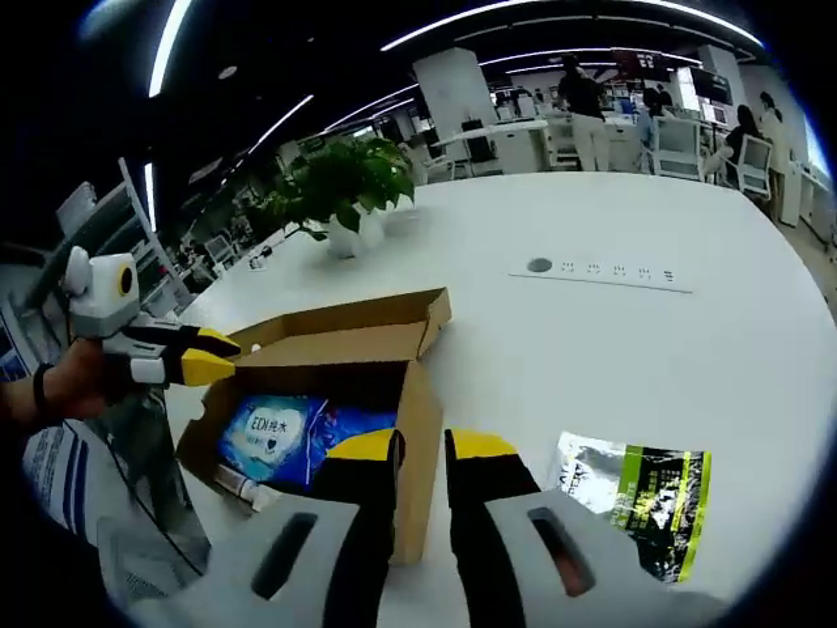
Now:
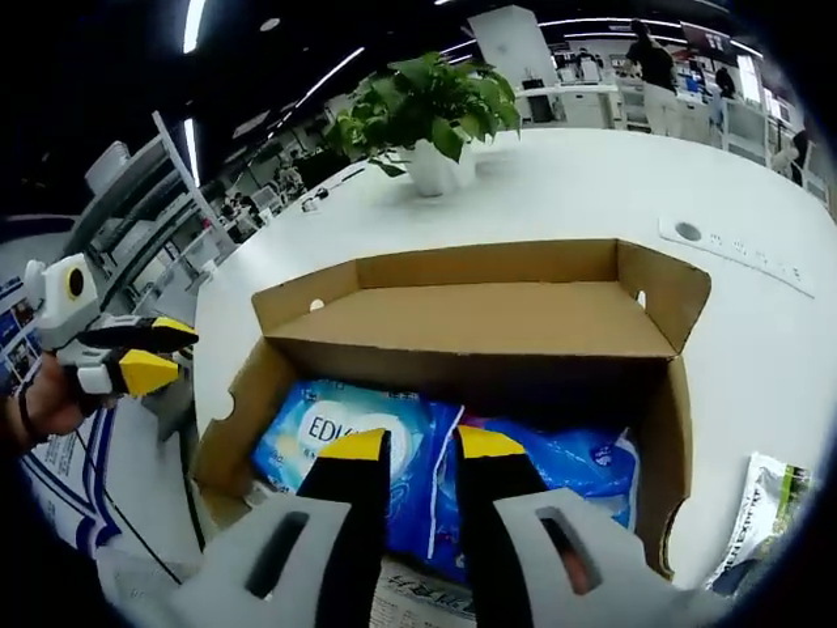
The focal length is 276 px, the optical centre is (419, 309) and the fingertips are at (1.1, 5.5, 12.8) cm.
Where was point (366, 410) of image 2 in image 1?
[282, 408]
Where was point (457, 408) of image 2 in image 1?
[324, 400]
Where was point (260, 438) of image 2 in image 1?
[221, 432]
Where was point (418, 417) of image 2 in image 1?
[306, 408]
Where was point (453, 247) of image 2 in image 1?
[341, 305]
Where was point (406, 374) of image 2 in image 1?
[299, 384]
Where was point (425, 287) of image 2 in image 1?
[326, 332]
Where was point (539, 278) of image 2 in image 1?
[392, 321]
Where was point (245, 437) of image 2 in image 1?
[211, 431]
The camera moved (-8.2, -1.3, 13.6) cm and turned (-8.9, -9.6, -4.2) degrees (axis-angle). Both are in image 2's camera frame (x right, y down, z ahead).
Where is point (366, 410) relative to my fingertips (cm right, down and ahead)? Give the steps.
In image 1: (282, 408)
Lens distortion: too large to triangulate
Depth ~ 18.9 cm
Right of the camera ~ -3.9 cm
Down from the camera ~ 7.4 cm
From the fingertips = (right, down, depth) - fingertips = (-3.9, 7.4, 18.9) - (1.1, 5.5, 12.8) = (-5.0, 1.9, 6.1) cm
If I closed now, would that point be between the fingertips? no
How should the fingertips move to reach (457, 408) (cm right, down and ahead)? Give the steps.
In image 1: (324, 400)
Lens distortion: too large to triangulate
Depth ~ 15.9 cm
Right of the camera ~ 2.3 cm
Down from the camera ~ 6.1 cm
From the fingertips = (right, down, depth) - fingertips = (2.3, 6.1, 15.9) - (1.1, 5.5, 12.8) = (1.2, 0.6, 3.1) cm
If I closed now, would that point be between the fingertips? no
